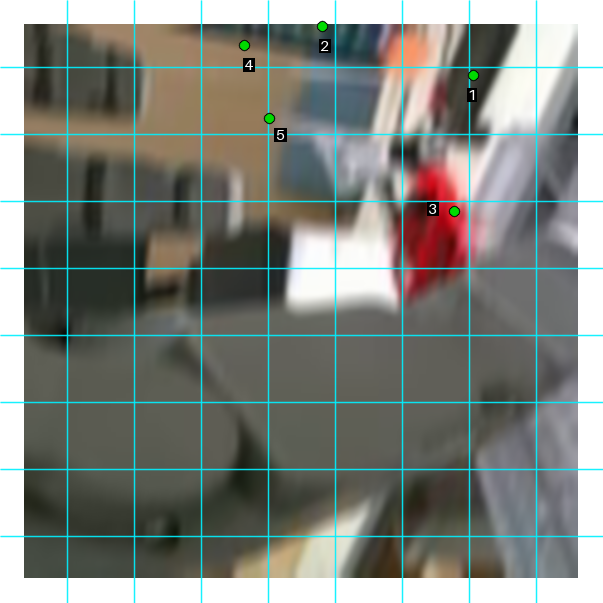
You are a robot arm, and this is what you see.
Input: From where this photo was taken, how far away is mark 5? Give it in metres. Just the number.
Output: 2.967
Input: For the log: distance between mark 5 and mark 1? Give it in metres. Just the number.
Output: 2.063
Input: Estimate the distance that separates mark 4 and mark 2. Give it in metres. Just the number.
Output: 1.784
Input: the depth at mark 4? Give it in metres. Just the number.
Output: 2.780
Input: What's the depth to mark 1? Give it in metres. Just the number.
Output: 0.984
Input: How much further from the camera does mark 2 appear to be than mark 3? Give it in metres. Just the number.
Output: 0.157
